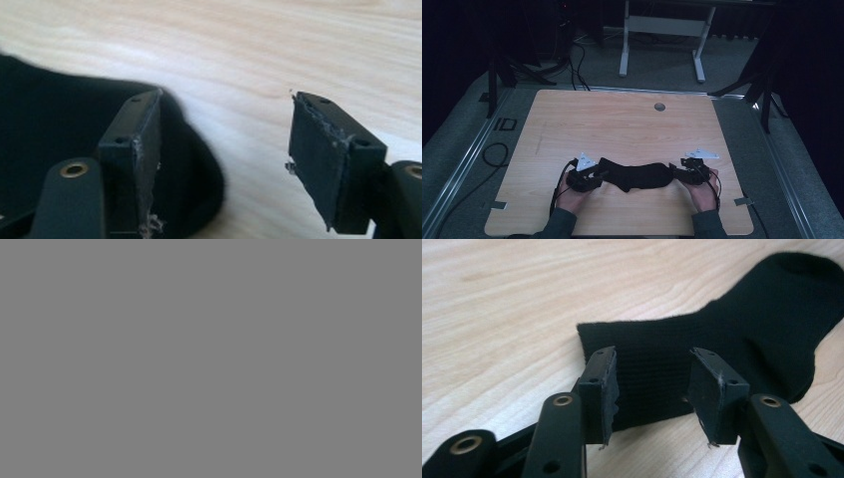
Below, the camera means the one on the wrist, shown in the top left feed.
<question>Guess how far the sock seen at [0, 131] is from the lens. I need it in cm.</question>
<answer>17.1</answer>
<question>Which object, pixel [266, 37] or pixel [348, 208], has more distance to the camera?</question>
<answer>pixel [266, 37]</answer>
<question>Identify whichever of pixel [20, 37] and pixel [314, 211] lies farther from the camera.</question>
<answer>pixel [20, 37]</answer>
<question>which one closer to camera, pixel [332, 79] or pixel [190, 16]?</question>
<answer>pixel [332, 79]</answer>
